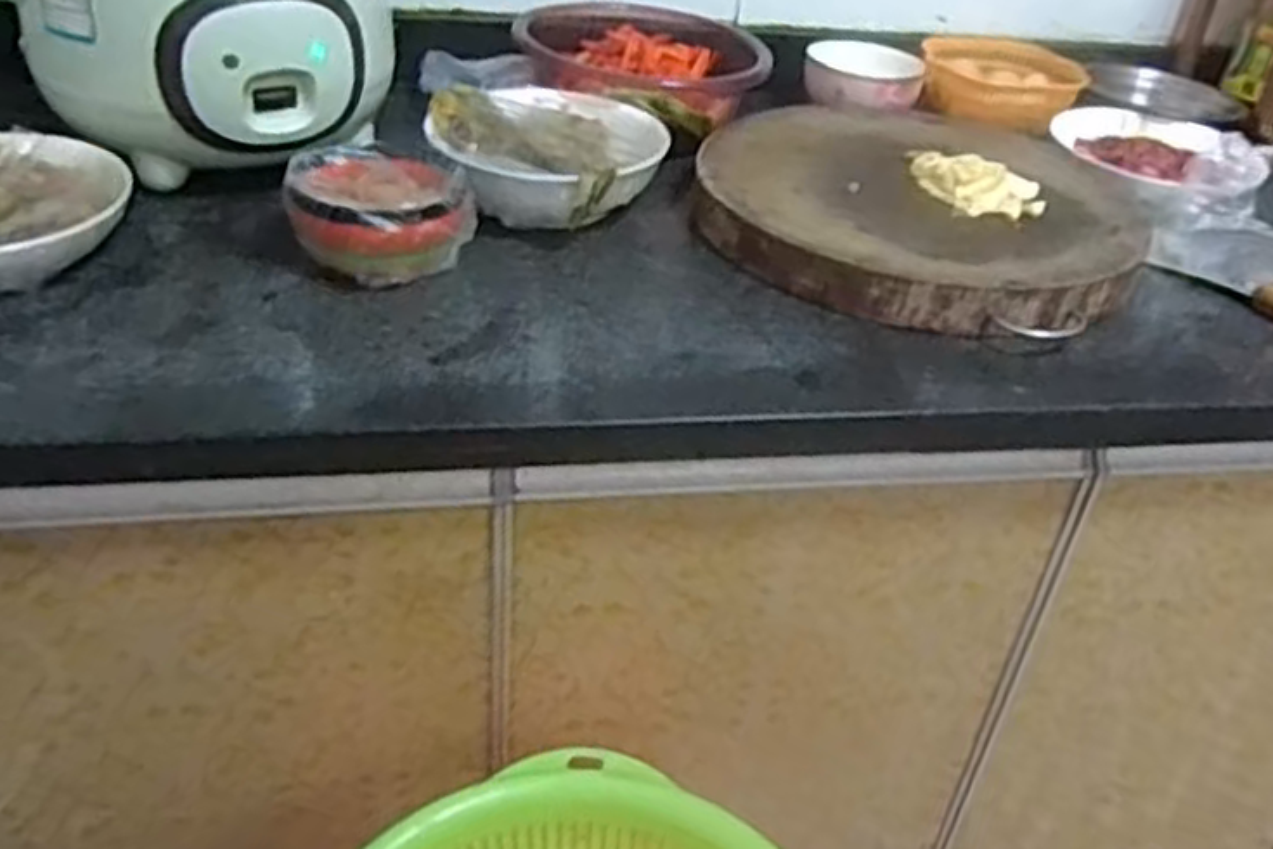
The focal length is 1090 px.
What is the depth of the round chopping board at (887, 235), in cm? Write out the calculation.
Edge pixels: (694, 185), (1146, 258)
True size ≈ 35.5 cm
Size in pixels = √((1146 - 694)² + (258 - 185)²) = 458 px
Distance from the camera = focal length · true size / size in pixels = 1090 · 35.5 / 458 = 84.5 cm
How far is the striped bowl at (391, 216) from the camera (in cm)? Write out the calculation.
Edge pixels: (286, 216), (477, 216)
True size ≈ 12.7 cm
Size in pixels = 477 - 286 = 191 px
Distance from the camera = focal length · true size / size in pixels = 1090 · 12.7 / 191 = 72.5 cm
